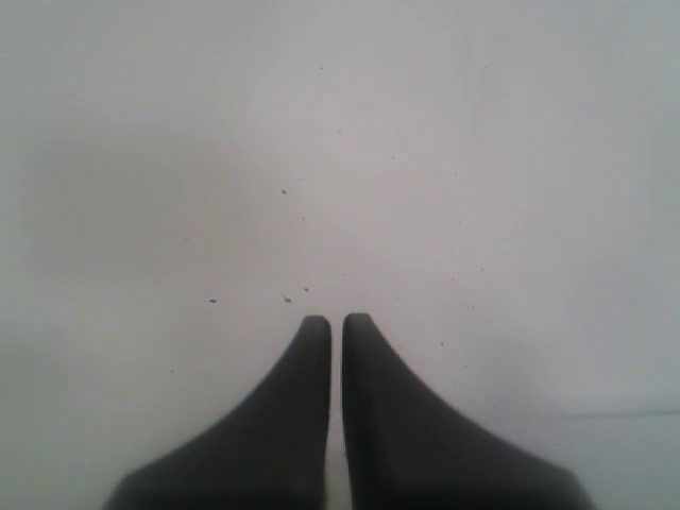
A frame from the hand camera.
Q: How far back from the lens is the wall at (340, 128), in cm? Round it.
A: It's about 55cm away.
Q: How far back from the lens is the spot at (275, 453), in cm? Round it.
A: It's about 6cm away.
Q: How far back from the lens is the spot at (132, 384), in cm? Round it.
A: It's about 54cm away.
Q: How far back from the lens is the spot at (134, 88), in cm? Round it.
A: It's about 53cm away.
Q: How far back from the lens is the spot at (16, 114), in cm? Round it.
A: It's about 52cm away.
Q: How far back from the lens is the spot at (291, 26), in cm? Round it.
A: It's about 54cm away.
